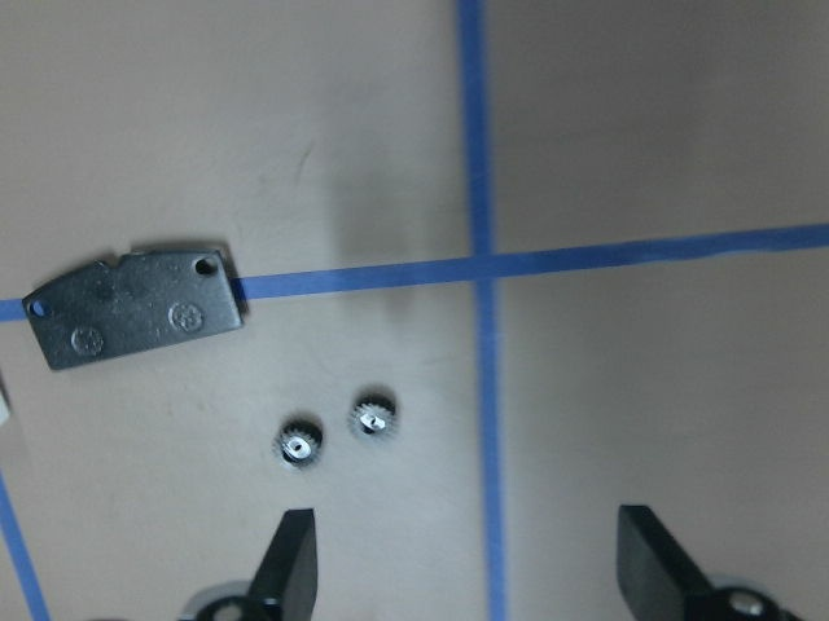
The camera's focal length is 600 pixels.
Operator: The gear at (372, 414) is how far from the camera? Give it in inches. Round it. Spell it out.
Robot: Eleven inches
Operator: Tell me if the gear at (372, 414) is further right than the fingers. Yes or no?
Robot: No
